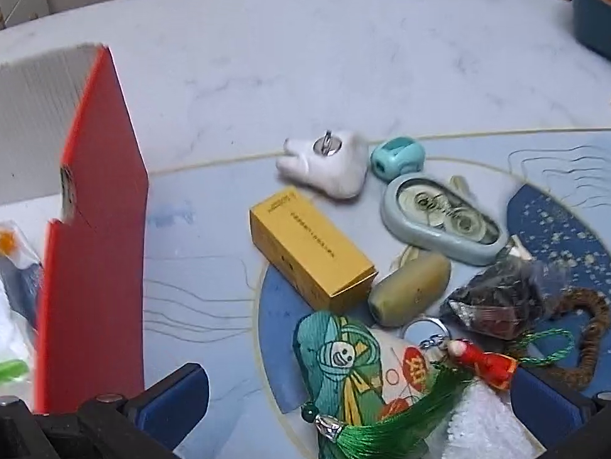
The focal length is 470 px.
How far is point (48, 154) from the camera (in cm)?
25.1
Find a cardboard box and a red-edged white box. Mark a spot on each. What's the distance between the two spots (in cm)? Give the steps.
Cardboard box: at (332, 274), depth: about 23.5 cm
Red-edged white box: at (32, 141), depth: about 23.9 cm
Offset in the image plane: about 21.0 cm
Depth offset = 23.9 - 23.5 = 0.4 cm
Distance = sqrt(offset in the image plane^2 + depth offset^2) = sqrt(21.0^2 + 0.4^2) = 21.0 cm
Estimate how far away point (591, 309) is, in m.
0.270
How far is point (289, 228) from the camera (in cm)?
24.7
